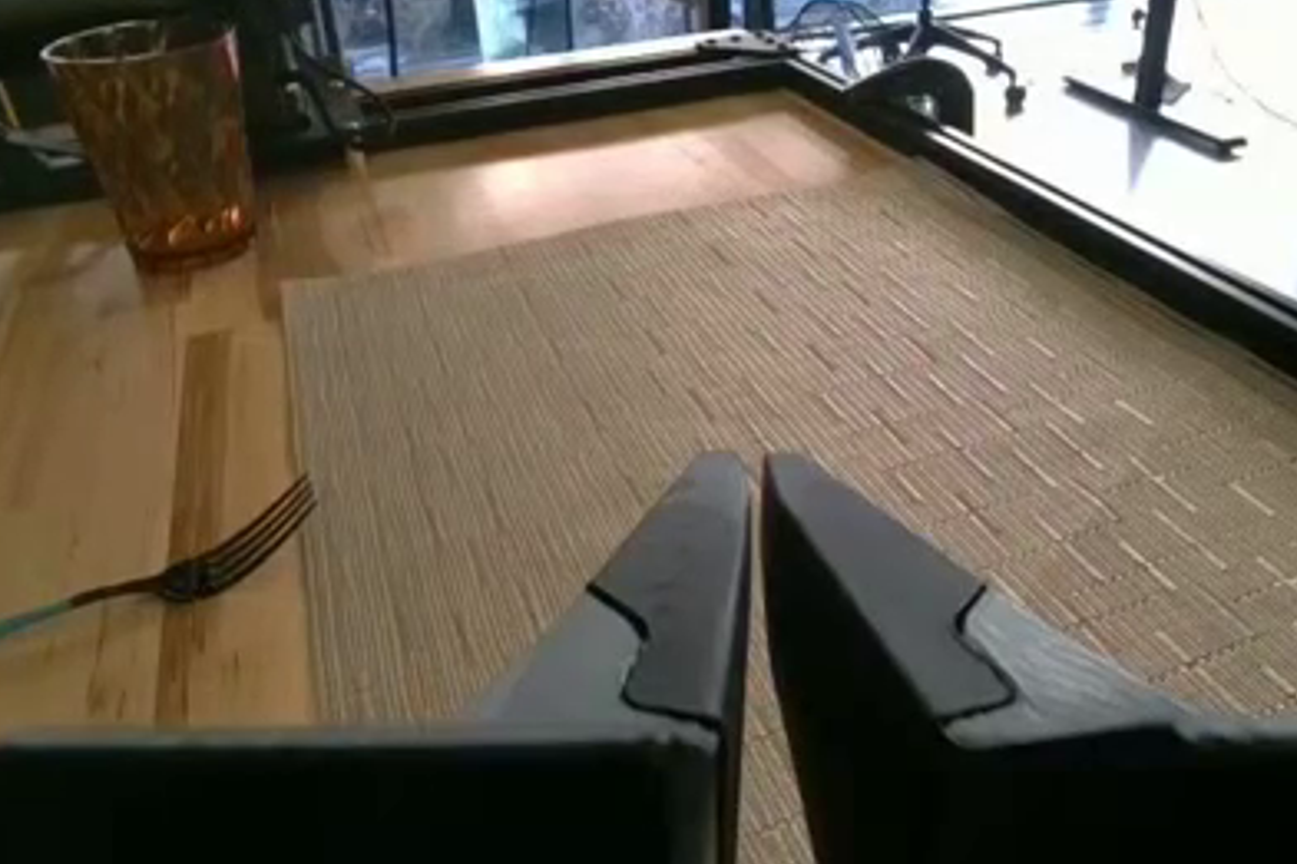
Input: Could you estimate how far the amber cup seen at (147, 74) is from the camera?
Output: It's about 19.9 in away.
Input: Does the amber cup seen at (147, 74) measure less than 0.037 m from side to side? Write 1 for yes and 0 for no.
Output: 0
